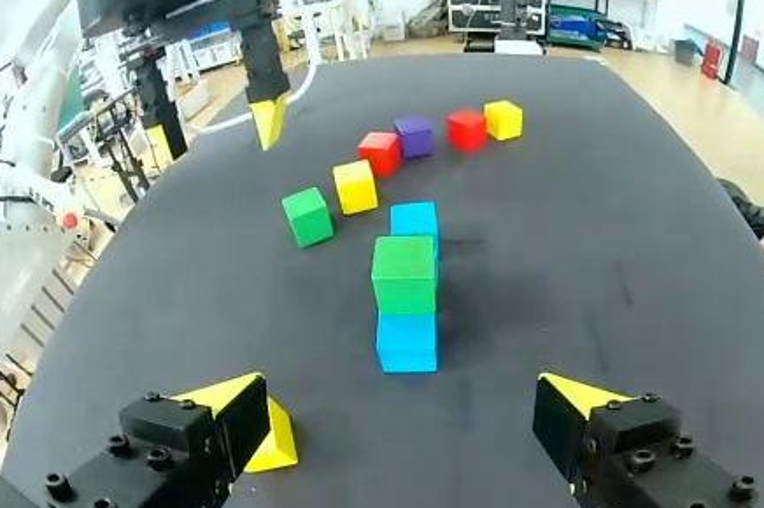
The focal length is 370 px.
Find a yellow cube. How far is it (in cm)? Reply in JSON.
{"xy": [354, 179], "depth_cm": 28.8}
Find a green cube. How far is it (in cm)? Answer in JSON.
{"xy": [405, 275], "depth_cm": 17.5}
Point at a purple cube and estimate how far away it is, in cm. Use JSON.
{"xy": [416, 139], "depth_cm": 34.4}
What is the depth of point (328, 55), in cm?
306.2
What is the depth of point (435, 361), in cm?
19.1
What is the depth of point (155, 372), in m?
0.204
